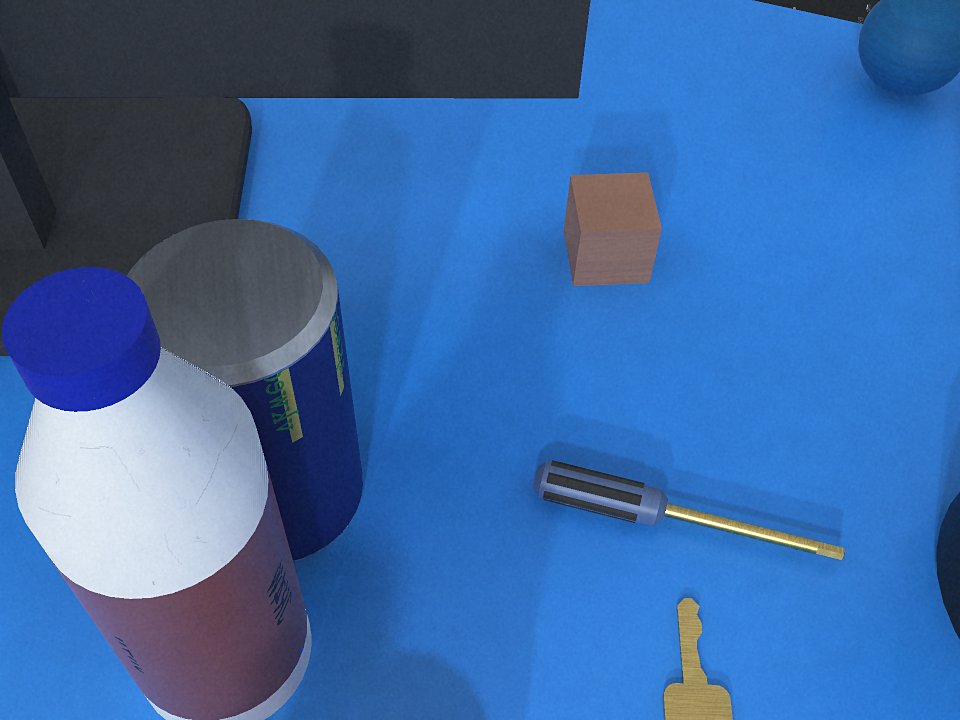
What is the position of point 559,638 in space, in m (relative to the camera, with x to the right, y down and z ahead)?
(0.029, 0.100, 0.372)

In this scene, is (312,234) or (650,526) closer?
(650,526)

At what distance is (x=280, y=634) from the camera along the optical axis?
322mm

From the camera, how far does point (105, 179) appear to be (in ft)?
1.62

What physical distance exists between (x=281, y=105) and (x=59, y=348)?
35.7 centimetres

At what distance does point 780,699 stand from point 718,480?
8.9 cm

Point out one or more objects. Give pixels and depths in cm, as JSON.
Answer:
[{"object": "bottle", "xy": [155, 502], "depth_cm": 24.1}, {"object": "can", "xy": [270, 354], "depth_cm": 29.4}]

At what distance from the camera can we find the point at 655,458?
419 millimetres

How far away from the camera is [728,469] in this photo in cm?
41.7

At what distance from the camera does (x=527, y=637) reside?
37.2cm

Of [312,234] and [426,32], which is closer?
[426,32]

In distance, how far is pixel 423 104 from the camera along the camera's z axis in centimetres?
54.9

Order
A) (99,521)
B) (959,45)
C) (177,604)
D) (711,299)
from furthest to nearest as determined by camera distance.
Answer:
(959,45) > (711,299) > (177,604) > (99,521)

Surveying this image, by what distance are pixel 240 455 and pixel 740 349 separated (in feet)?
0.86

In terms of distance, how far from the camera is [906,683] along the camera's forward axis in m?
0.36

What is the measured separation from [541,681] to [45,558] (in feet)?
0.62

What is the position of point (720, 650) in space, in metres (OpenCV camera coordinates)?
(0.086, 0.104, 0.371)

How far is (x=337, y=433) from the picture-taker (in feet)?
1.13
